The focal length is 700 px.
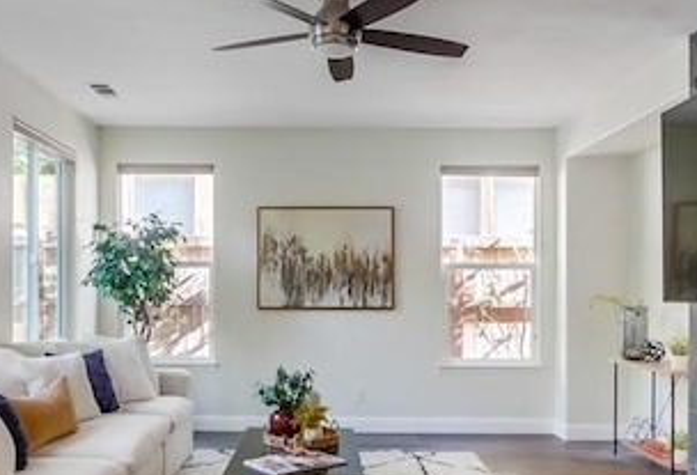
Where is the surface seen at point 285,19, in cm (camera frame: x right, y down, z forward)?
(-30, -102, 340)

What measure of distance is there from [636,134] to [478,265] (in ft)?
5.31

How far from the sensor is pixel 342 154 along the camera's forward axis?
5.74 m

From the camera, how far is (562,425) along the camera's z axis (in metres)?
5.45

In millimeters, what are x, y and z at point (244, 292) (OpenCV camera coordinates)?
(-851, 455, 5637)

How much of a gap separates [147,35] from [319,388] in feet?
10.2

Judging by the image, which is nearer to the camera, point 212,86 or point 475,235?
point 212,86

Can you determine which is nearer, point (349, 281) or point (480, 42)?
point (480, 42)

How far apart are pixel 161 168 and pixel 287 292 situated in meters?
1.43

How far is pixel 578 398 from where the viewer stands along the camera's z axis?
5.44m

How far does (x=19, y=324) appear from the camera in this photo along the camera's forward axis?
14.5 feet

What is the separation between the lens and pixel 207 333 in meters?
5.66

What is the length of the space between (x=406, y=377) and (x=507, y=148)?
2013 mm

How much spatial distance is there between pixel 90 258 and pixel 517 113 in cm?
343

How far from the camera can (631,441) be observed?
4.79 metres

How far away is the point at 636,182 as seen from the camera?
547cm

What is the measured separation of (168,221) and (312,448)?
3.04m

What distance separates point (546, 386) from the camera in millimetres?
5676

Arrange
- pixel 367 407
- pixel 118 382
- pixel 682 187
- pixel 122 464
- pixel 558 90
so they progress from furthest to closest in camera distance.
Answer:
pixel 367 407
pixel 558 90
pixel 118 382
pixel 682 187
pixel 122 464

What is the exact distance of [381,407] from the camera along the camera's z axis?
558 centimetres

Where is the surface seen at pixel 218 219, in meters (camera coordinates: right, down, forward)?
(-1.05, -0.14, 5.66)

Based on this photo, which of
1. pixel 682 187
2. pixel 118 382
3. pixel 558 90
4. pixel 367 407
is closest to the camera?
pixel 682 187

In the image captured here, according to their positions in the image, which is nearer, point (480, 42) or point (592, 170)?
point (480, 42)
